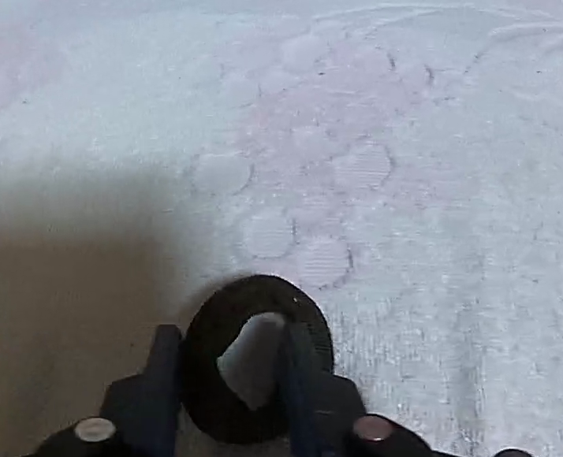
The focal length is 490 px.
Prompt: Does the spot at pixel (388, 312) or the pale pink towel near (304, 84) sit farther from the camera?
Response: The pale pink towel near (304, 84)

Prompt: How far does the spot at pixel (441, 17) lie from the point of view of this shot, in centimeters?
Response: 22.7 cm

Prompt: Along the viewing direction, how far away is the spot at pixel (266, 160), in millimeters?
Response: 168 mm

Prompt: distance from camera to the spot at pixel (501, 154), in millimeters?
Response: 174 mm

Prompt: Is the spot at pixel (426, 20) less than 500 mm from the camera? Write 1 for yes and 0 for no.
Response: 1

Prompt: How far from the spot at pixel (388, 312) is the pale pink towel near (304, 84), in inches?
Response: 3.9 in

